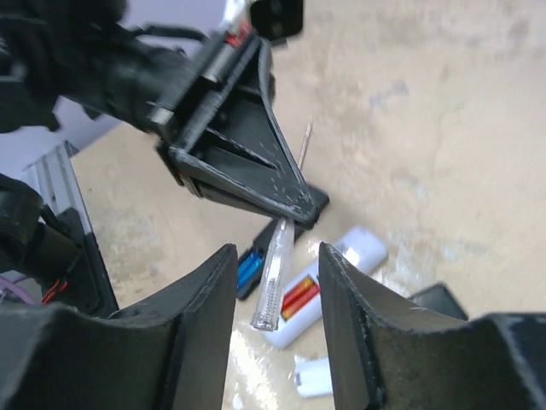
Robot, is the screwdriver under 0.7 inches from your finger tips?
No
